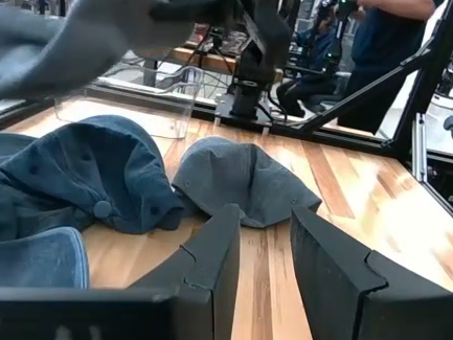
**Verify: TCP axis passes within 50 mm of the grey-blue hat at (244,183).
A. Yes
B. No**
B. No

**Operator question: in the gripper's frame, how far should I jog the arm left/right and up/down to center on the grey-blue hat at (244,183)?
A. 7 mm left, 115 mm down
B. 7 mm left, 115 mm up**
A. 7 mm left, 115 mm down

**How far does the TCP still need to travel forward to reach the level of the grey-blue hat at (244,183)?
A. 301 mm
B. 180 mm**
A. 301 mm

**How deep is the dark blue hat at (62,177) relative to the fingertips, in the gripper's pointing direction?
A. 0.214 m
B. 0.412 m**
A. 0.214 m

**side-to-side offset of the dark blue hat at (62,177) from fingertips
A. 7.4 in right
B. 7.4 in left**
B. 7.4 in left

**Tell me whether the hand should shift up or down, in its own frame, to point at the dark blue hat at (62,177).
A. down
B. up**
A. down

